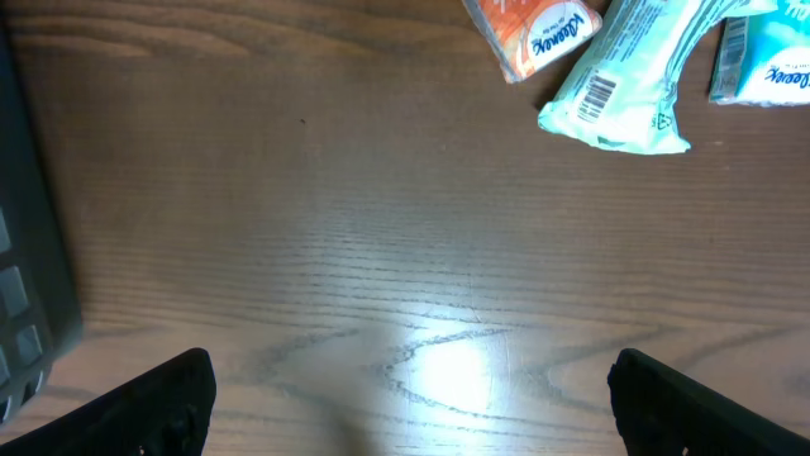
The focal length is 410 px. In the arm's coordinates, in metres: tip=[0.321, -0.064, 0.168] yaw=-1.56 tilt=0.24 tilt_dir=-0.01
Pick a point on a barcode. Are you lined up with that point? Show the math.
Barcode: at (600, 86)
Going straight down, the gripper lands at: (405, 222)
Gap right in the picture ≈ 0.102 m
Gap up in the picture ≈ 0.083 m
Picture right, in the arm's axes = (cos(yaw), sin(yaw)) = (cos(-1.56), sin(-1.56)) = (0.011, -1.000)
Picture up, in the arm's axes = (-sin(yaw), cos(yaw)) = (1.000, 0.011)
Move = gap right × picture right + gap up × picture up = 0.102 × (0.011, -1.000) + 0.083 × (1.000, 0.011) = (0.084, -0.101) m
New position = tip + move = (0.321, -0.064) + (0.084, -0.101) = (0.405, -0.165) m
Length of the move = √(0.084² + (-0.101)²) = 0.131 m
Lined up (within 0.02 m)? 0.131 ≥ 0.02, so no
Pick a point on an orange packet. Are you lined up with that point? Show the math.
Orange packet: at (533, 29)
Going straight down, the gripper lands at: (405, 222)
Gap right in the picture ≈ 0.063 m
Gap up in the picture ≈ 0.109 m
Picture right, in the arm's axes = (cos(yaw), sin(yaw)) = (cos(-1.56), sin(-1.56)) = (0.011, -1.000)
Picture up, in the arm's axes = (-sin(yaw), cos(yaw)) = (1.000, 0.011)
Move = gap right × picture right + gap up × picture up = 0.063 × (0.011, -1.000) + 0.109 × (1.000, 0.011) = (0.110, -0.062) m
New position = tip + move = (0.321, -0.064) + (0.110, -0.062) = (0.431, -0.126) m
Length of the move = √(0.110² + (-0.062)²) = 0.126 m
Lined up (within 0.02 m)? 0.126 ≥ 0.02, so no
